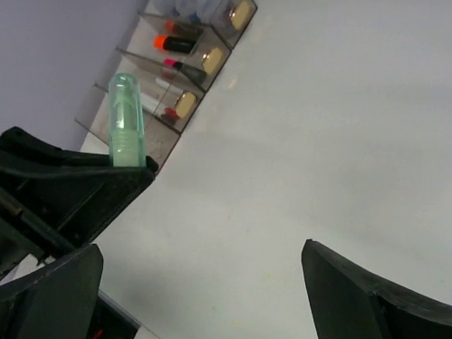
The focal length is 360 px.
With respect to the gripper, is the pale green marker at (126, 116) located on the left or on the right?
left

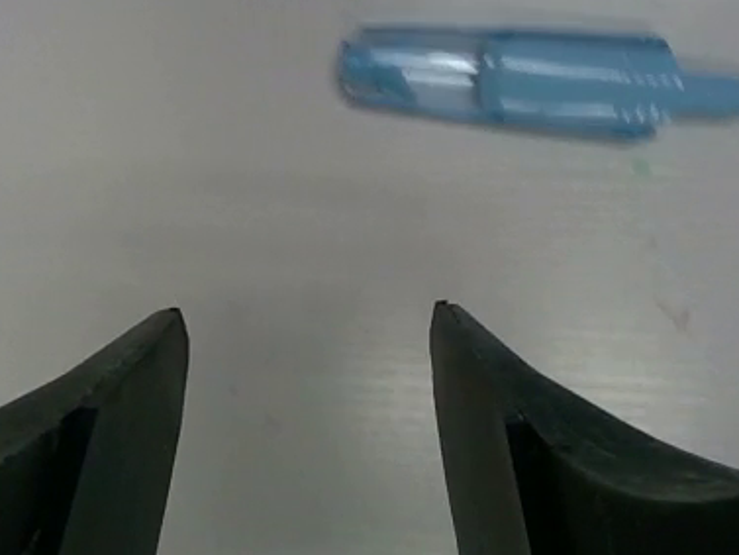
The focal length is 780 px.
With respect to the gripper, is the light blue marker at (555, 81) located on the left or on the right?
right

